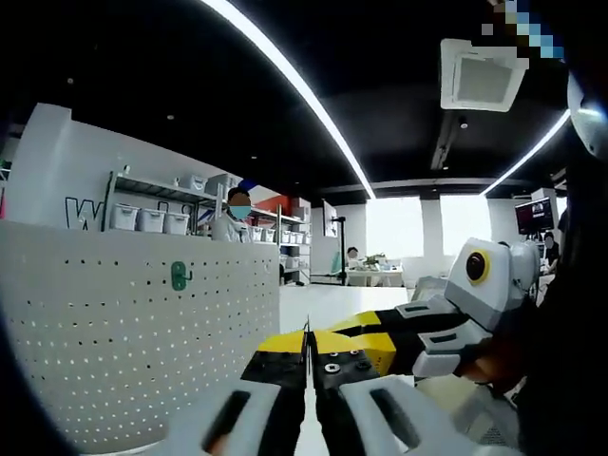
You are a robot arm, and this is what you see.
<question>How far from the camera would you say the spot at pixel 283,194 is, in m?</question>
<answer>approximately 5.316 meters</answer>
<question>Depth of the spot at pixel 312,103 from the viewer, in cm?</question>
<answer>approximately 171.9 centimeters</answer>
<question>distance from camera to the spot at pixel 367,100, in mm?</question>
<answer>approximately 2128 millimeters</answer>
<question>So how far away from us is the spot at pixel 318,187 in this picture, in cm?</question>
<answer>approximately 541.2 centimeters</answer>
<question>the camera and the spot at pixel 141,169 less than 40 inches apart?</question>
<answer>no</answer>
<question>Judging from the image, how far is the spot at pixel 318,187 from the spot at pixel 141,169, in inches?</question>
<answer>approximately 171.4 inches</answer>
